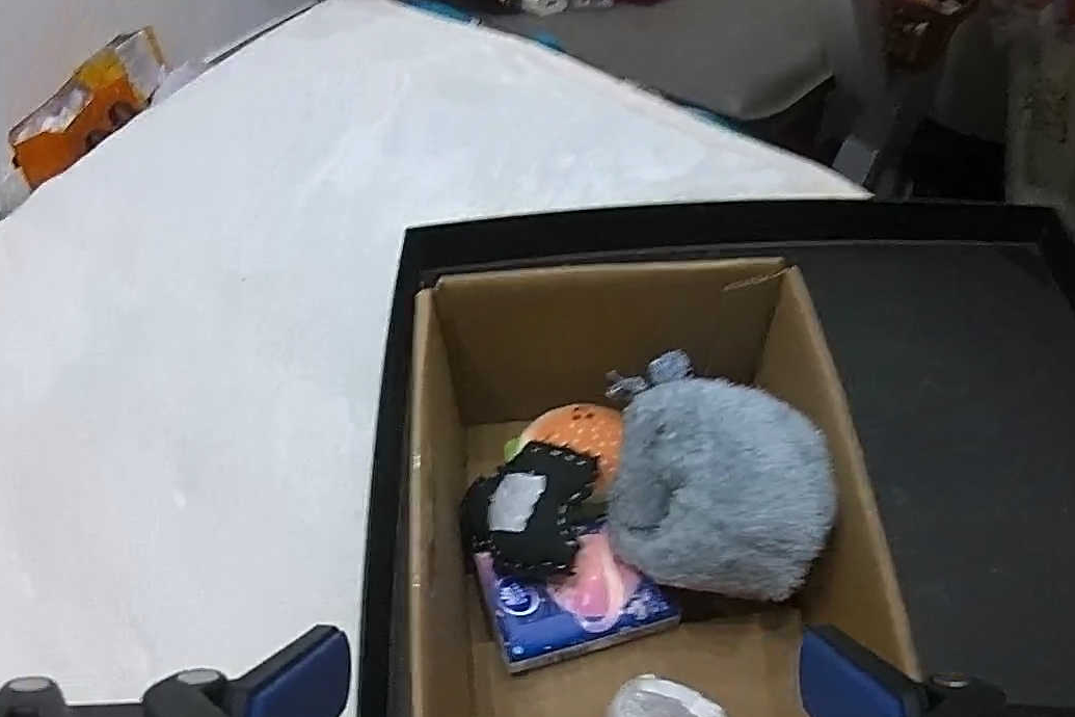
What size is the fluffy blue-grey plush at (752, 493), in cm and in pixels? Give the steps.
True span ≈ 7.9 cm
Endpoints: (619, 467), (835, 510)
Span in the image = √((835 - 619)² + (510 - 467)²) = 220 px
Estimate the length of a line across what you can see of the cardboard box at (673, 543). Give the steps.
True span ≈ 15.1 cm
Endpoints: (408, 556), (882, 534)
Span in the image = √((882 - 408)² + (556 - 534)²) = 475 px
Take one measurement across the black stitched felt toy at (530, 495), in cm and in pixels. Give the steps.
True span ≈ 5.3 cm
Endpoints: (506, 574), (547, 444)
Span in the image = √((547 - 506)² + (574 - 444)²) = 136 px
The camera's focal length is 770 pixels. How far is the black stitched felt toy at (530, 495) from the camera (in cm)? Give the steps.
Distance = focal length × true span / span in the image = 770 × 5.3 / 136 = 30.0 cm
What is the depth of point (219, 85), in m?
0.593
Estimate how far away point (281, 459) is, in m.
0.373
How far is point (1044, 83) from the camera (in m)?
0.568
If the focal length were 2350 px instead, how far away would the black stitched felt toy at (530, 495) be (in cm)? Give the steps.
Distance = focal length × true span / span in the image = 2350 × 5.3 / 136 = 91.6 cm
